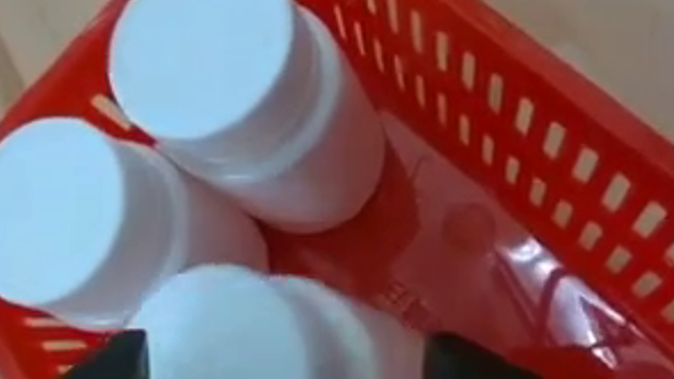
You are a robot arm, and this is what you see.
Say how far the spot at pixel (220, 300) is from the spot at pixel (597, 74). Use inches. No need to be exact. Leave out the unit.

5

Range to the spot at pixel (42, 81) in inches? No need to be exact. Leave out the unit.

6

What's the camera depth reading for the spot at pixel (597, 74) in inches? No need to be exact. Leave out the unit.

7

How much distance separates the camera from the spot at pixel (311, 172) in inches? No need to be exact. Leave out the unit.

6

